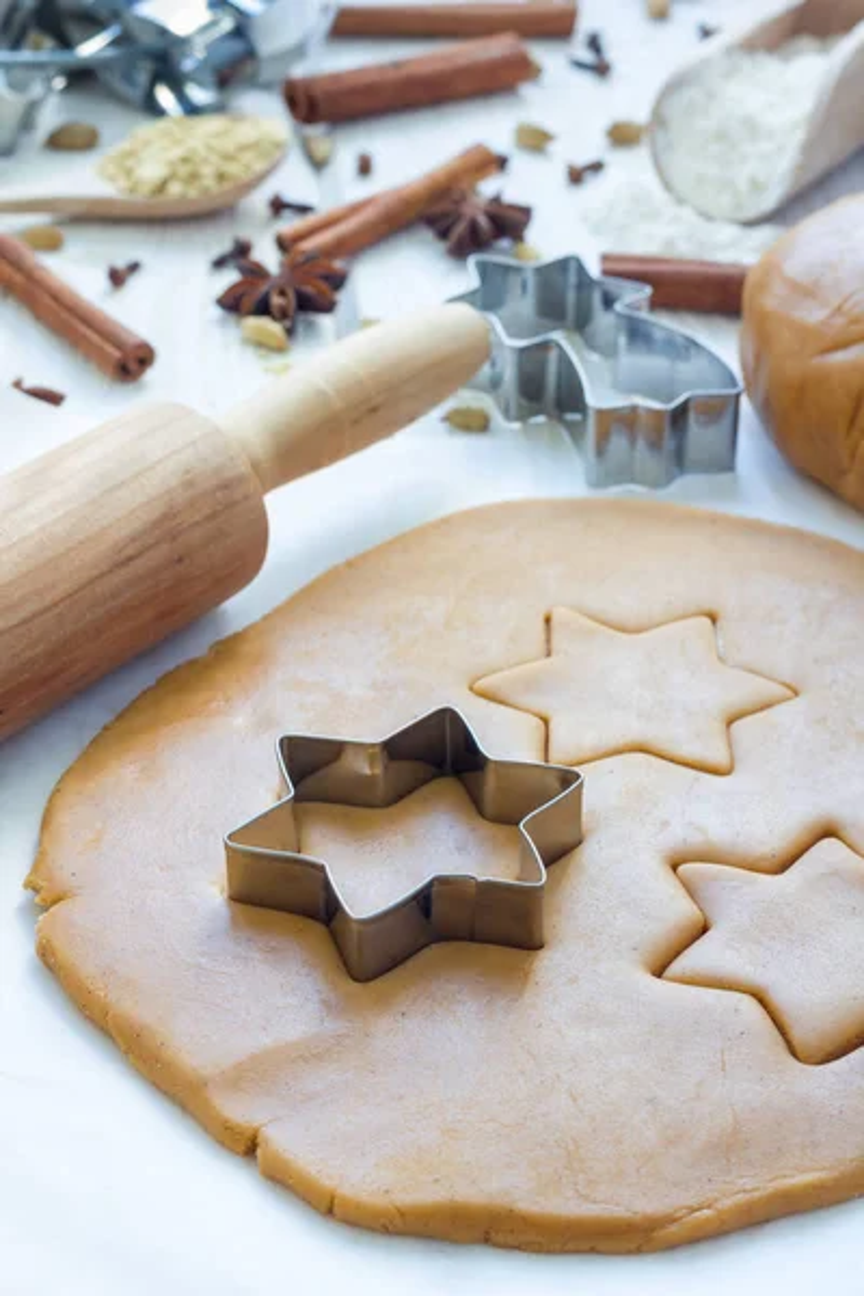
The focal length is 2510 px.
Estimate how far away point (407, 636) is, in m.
0.519
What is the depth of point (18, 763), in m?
0.505
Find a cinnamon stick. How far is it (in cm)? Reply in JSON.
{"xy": [413, 81], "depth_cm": 70.3}
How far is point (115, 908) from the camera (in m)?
0.474
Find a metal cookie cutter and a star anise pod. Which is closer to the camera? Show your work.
Metal cookie cutter: at (389, 785), depth ≈ 48.8 cm
Star anise pod: at (286, 288), depth ≈ 62.1 cm
Comparison: 48.8 < 62.1
Closer: metal cookie cutter
